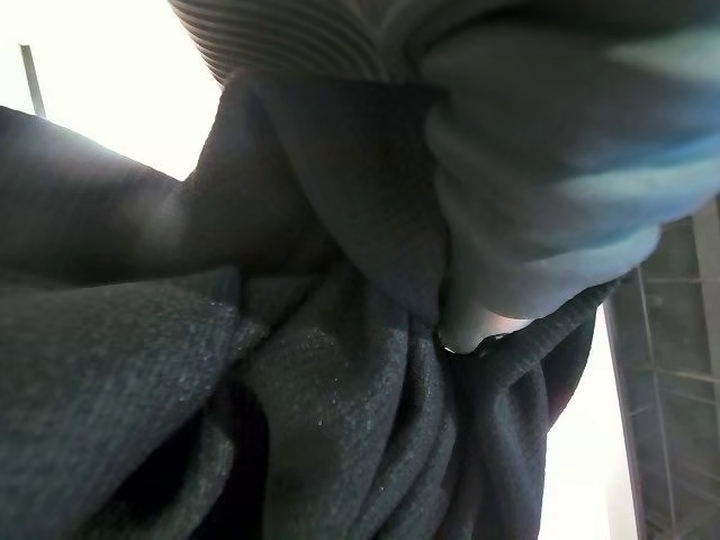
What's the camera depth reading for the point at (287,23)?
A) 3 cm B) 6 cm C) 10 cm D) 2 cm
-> C)
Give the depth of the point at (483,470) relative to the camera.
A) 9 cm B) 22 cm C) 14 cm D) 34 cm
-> A)
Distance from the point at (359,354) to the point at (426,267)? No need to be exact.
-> 2 cm.
